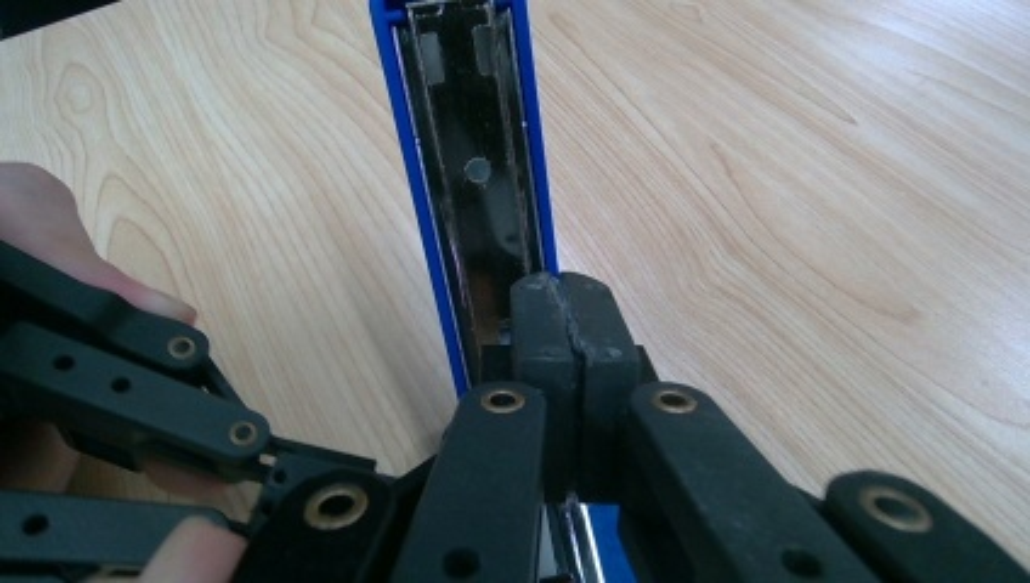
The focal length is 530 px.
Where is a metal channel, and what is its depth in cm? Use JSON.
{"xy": [455, 37], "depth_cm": 9.0}
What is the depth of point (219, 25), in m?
0.285
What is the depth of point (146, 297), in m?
0.112
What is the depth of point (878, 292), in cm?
18.0
